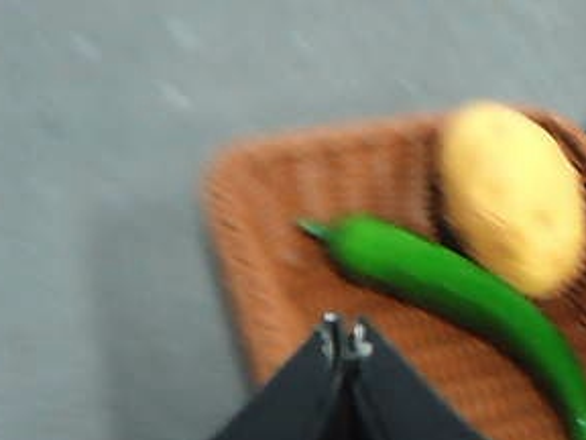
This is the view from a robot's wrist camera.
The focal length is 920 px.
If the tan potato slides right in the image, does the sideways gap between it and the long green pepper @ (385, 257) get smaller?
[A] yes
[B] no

B

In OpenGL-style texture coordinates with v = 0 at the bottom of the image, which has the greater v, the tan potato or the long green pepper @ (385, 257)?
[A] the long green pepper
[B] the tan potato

B

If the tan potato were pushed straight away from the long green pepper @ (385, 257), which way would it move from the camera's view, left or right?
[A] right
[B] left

A

